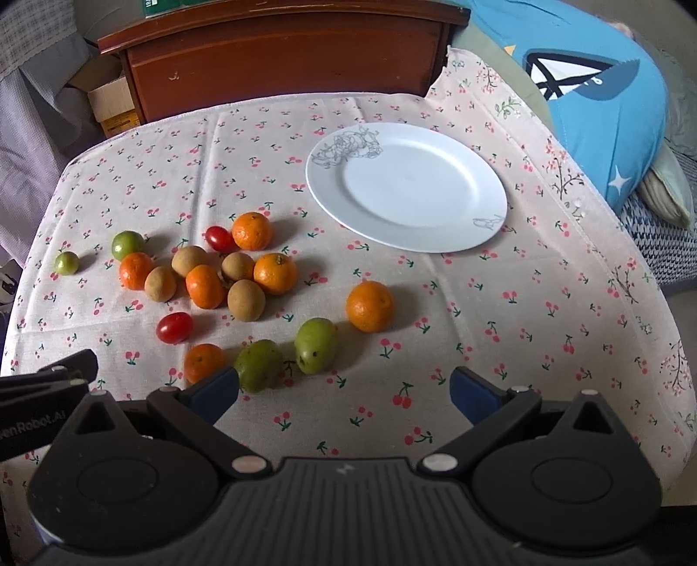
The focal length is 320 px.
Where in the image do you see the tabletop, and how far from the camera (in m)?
[566, 305], 0.248 m

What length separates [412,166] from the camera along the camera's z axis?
33.0cm

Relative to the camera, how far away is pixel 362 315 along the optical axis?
21.3 centimetres

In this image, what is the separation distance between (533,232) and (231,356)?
0.309 metres

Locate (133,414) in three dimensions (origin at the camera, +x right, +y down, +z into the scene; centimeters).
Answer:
(-5.9, 3.4, 7.2)

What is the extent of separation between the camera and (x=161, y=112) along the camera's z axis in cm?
36.4

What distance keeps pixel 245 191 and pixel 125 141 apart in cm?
25.5

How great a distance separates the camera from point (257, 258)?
258 mm

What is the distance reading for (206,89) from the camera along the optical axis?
358mm

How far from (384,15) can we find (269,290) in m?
0.388

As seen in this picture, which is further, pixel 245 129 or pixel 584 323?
pixel 245 129

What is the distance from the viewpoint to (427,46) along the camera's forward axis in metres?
0.358

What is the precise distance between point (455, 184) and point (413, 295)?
154 mm

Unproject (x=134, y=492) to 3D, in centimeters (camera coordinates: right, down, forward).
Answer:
(-3.7, 3.6, 4.1)

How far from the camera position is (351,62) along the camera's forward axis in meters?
0.372

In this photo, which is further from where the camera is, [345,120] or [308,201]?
[345,120]

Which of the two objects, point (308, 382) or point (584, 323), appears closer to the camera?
point (308, 382)

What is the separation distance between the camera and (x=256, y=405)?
19.6 centimetres
